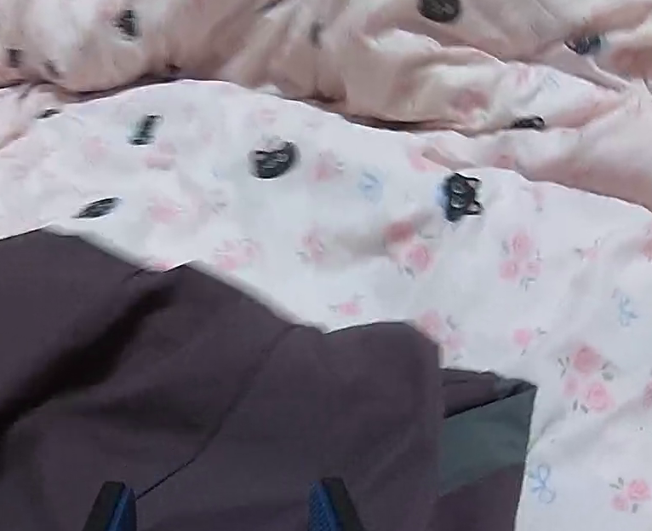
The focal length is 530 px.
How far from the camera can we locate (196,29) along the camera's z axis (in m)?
0.44

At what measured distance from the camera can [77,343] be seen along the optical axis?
0.16 meters

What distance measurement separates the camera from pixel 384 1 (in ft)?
1.06

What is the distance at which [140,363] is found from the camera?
16.1 cm

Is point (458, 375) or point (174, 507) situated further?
point (458, 375)

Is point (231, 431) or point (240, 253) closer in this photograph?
point (231, 431)

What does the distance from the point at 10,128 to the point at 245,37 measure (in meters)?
0.26

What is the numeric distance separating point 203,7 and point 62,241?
1.047ft

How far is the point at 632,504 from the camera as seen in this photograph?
0.18 meters

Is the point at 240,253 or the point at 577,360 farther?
the point at 240,253

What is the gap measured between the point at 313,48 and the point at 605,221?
0.26m

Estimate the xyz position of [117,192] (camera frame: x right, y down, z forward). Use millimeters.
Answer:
(-152, -58, 364)

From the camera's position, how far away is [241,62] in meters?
0.45

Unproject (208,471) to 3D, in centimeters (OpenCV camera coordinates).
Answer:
(-3.2, 5.8, 13.7)

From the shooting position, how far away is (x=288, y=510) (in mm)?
125

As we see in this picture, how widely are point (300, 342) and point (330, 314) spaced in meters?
0.09

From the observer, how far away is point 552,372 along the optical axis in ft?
0.73

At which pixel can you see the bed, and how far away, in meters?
[620, 314], 0.232 meters
